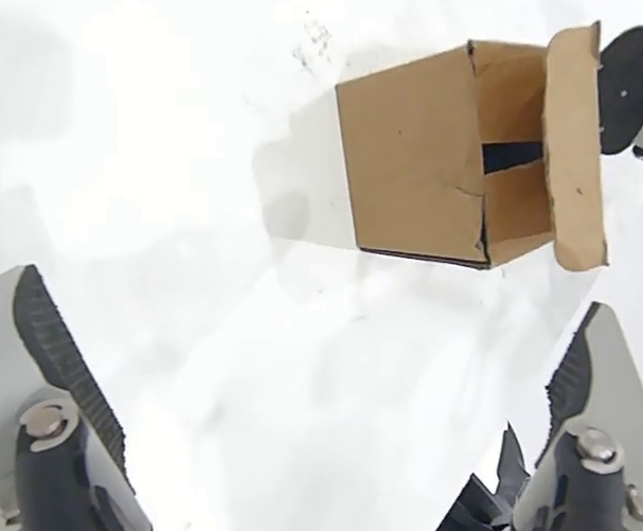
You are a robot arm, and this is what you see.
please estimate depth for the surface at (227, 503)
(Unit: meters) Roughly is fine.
Depth: 0.24 m.
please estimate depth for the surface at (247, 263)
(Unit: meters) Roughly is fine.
Depth: 0.23 m.
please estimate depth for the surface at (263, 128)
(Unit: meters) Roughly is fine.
Depth: 0.23 m.
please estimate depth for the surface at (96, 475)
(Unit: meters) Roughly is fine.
Depth: 0.08 m.
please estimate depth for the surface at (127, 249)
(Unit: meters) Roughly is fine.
Depth: 0.20 m.
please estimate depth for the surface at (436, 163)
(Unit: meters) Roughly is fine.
Depth: 0.21 m.
